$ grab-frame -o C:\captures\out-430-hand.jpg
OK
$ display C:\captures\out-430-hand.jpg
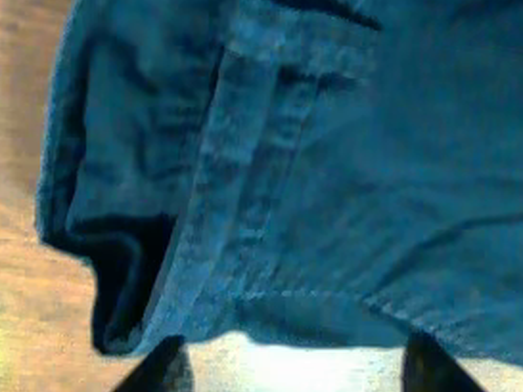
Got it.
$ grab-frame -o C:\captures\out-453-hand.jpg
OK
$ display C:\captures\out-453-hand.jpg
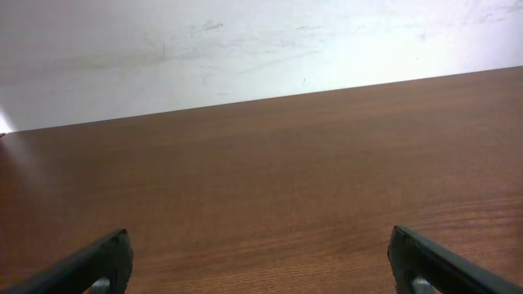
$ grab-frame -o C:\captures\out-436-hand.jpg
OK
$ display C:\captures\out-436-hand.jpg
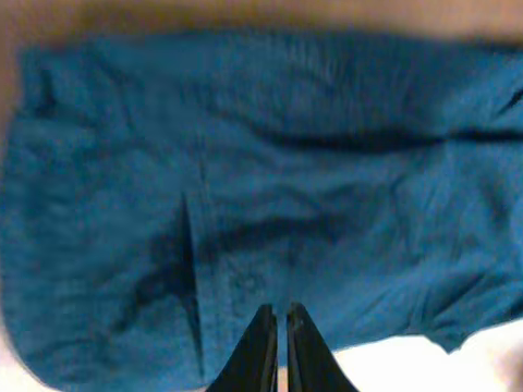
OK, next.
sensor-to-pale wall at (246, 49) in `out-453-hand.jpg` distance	567 mm.
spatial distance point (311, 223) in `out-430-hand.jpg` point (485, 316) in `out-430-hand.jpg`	89 mm.
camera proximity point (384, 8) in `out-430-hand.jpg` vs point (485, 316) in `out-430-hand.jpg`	Point (384, 8) in `out-430-hand.jpg`.
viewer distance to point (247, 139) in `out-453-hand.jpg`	483 mm.
